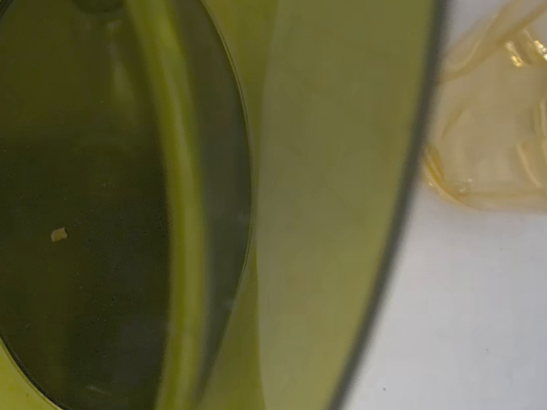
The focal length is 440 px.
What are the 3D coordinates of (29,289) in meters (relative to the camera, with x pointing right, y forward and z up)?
(-0.092, 0.151, -0.029)

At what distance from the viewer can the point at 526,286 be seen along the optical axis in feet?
0.662

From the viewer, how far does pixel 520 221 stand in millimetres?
203

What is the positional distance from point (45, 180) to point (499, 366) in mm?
187

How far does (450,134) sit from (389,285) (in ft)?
0.182

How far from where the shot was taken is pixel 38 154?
15.6cm

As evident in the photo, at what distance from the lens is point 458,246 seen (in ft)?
0.644

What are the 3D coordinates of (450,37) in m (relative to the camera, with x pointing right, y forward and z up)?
(0.061, 0.202, 0.057)

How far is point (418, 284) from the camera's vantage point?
0.191 m

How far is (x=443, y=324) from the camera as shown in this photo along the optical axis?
0.192 metres

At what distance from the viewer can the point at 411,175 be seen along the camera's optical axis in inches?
7.72

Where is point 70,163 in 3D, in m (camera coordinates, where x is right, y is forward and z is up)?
(-0.076, 0.159, 0.016)

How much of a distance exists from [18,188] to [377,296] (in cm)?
14.5

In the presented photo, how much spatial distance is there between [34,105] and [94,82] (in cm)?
2.5

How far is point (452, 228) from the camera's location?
0.644ft

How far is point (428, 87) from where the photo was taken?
199 millimetres

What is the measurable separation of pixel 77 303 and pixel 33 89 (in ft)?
0.258
